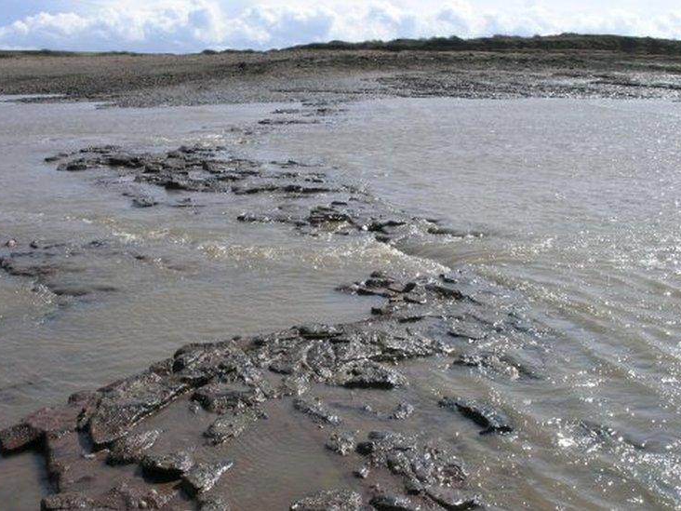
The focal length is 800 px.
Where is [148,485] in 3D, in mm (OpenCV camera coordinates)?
(-1012, 1210, 4192)

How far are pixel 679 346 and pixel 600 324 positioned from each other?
612 mm

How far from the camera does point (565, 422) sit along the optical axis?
16.1 ft

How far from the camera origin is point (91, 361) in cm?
583

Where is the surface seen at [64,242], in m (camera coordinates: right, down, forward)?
(-3.14, -0.15, 9.01)

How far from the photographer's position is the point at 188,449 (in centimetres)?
457

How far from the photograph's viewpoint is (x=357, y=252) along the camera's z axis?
336 inches

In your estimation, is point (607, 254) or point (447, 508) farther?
point (607, 254)

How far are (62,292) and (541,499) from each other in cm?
489

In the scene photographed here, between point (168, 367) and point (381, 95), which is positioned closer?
point (168, 367)

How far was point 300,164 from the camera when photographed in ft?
46.1

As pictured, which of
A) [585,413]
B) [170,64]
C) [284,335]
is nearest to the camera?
[585,413]

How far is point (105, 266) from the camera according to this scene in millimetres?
8104

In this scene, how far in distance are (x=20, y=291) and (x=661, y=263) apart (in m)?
6.20

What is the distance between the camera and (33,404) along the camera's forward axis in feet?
17.0

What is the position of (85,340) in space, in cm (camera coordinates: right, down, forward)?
(-200, 66, 621)

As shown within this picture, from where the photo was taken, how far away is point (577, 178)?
12.8m

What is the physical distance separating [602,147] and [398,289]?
10645mm

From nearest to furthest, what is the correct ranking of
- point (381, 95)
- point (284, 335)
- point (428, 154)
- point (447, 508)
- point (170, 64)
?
1. point (447, 508)
2. point (284, 335)
3. point (428, 154)
4. point (381, 95)
5. point (170, 64)

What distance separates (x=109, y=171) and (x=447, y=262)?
760cm

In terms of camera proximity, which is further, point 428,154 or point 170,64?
point 170,64

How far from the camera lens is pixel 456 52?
48857 millimetres

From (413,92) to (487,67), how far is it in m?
13.1
